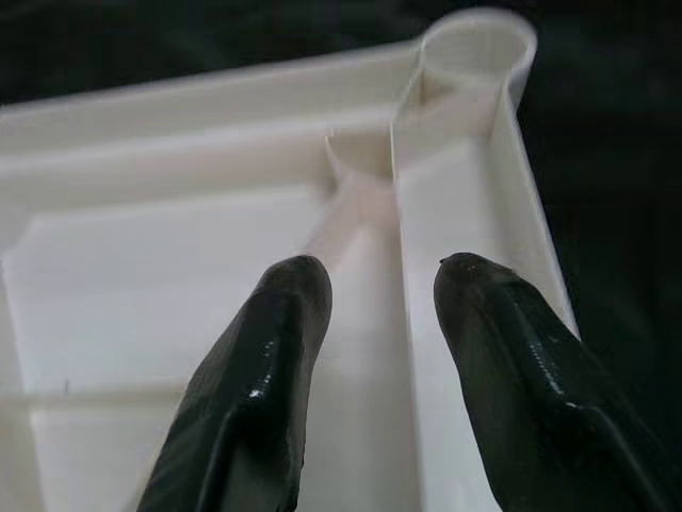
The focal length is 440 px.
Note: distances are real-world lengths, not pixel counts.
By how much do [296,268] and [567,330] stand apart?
0.159ft

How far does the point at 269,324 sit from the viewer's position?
66 mm

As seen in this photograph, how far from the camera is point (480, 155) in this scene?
204 mm

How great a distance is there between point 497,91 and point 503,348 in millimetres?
170

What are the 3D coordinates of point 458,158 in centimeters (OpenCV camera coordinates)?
(5.5, -4.6, 20.5)

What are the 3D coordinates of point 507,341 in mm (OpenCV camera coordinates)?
(25, 13, 64)

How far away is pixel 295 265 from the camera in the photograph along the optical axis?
8.7 cm

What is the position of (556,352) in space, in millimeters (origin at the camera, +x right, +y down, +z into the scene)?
(30, 14, 60)

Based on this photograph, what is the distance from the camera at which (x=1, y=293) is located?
0.227 metres

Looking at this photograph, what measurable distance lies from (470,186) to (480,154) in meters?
0.019

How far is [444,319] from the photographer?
9.1cm

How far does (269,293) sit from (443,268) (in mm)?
40

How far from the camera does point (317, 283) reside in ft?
0.278

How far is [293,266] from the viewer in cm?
8.7

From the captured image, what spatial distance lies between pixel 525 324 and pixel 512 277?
0.039 ft

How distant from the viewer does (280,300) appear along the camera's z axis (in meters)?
0.072

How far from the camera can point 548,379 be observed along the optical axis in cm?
5.7
